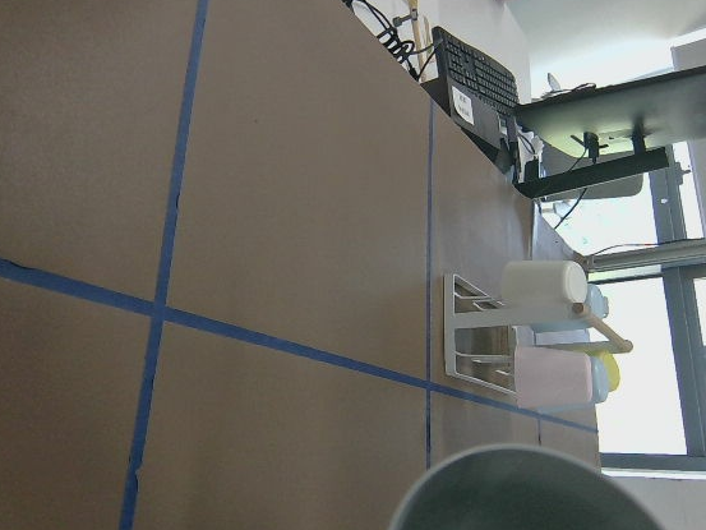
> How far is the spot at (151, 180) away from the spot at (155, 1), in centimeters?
14.0 cm
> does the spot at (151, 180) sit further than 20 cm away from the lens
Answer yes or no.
Yes
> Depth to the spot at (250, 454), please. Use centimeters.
45.3 cm
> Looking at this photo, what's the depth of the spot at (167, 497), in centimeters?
38.7 cm
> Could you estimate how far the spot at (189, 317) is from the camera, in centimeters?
42.2 cm
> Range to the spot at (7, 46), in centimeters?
33.9 cm
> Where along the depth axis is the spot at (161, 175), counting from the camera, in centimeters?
41.9 cm
